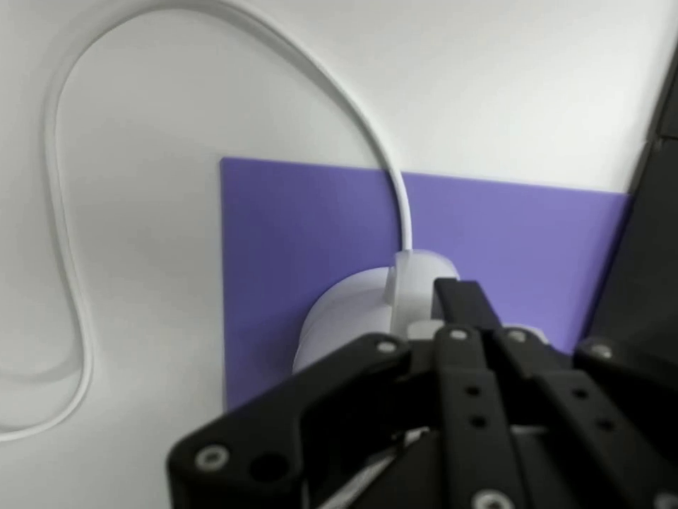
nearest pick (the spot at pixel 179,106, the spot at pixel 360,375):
spot at pixel 360,375
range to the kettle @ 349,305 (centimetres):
31.5
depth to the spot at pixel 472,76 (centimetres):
29.2
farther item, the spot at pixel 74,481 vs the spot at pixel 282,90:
spot at pixel 74,481
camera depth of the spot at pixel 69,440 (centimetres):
42.8
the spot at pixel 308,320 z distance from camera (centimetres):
35.4
